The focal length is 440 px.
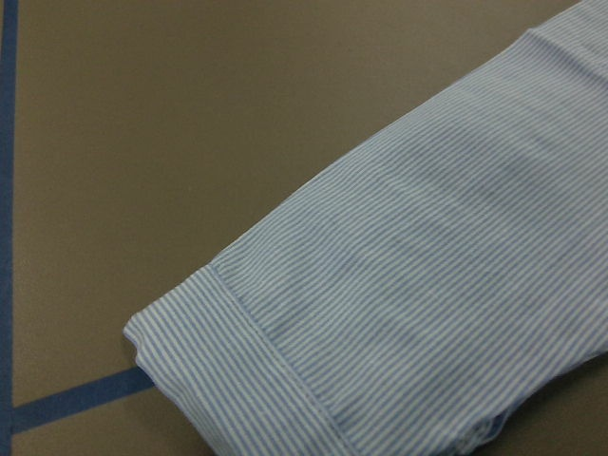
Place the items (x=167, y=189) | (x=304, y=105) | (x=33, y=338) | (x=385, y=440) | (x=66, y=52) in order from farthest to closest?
(x=66, y=52) > (x=304, y=105) > (x=167, y=189) > (x=33, y=338) > (x=385, y=440)

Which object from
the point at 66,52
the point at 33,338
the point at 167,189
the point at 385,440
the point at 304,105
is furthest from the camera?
the point at 66,52

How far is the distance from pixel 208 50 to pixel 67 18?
108mm

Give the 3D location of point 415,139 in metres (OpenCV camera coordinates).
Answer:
(0.058, -0.048, 0.230)

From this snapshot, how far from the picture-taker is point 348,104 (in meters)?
0.247

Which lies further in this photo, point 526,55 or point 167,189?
point 526,55

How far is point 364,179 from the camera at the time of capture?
8.56 inches

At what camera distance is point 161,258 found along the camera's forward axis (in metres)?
0.197

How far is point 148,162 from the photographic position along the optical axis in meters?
0.228

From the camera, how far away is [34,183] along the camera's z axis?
222 mm

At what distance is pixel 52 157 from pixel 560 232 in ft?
0.829

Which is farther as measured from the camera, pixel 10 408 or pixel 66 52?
pixel 66 52

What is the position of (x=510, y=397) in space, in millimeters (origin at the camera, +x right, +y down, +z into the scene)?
(75, 61, 160)

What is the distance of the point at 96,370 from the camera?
0.560ft

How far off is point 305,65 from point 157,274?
15.4cm

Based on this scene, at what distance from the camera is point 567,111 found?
23.9cm

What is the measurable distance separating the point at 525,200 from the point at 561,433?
0.102 meters

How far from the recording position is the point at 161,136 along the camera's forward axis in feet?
0.779

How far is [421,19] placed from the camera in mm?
289

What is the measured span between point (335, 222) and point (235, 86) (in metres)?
0.111

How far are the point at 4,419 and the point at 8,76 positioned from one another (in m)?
0.207

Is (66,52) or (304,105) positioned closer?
(304,105)

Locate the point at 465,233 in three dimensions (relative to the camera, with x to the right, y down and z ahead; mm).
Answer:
(73, 1, 199)
